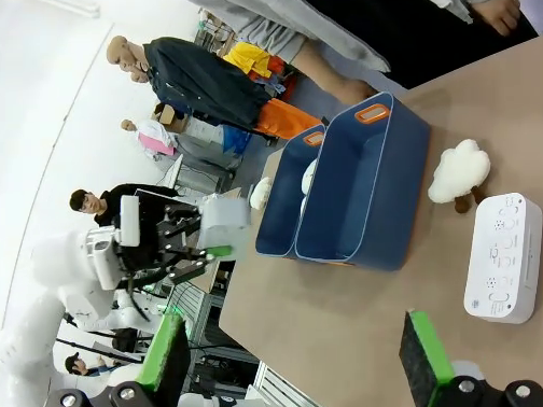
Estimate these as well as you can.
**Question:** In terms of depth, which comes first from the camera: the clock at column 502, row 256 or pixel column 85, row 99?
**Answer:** the clock at column 502, row 256

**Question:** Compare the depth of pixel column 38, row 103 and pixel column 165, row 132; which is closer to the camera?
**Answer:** pixel column 38, row 103

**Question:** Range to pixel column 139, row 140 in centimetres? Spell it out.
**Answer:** five hundred fifty centimetres

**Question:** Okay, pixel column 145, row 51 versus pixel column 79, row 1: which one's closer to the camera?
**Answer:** pixel column 145, row 51

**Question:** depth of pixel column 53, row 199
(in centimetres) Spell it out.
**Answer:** four hundred fifty-seven centimetres

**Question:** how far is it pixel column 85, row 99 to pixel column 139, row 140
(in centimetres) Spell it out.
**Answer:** one hundred two centimetres

